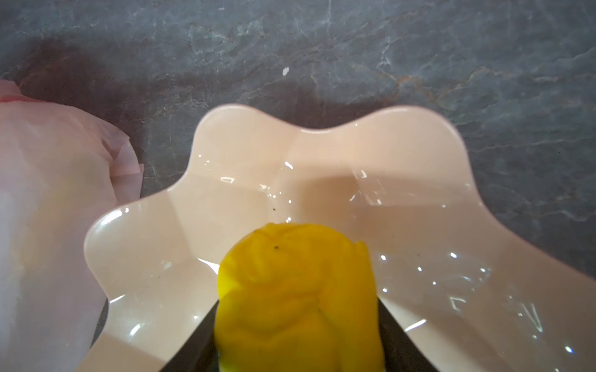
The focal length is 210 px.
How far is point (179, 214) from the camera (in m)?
0.13
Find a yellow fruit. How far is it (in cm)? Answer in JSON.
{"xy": [291, 264], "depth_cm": 7.3}
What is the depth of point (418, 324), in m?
0.12
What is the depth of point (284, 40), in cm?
18.5
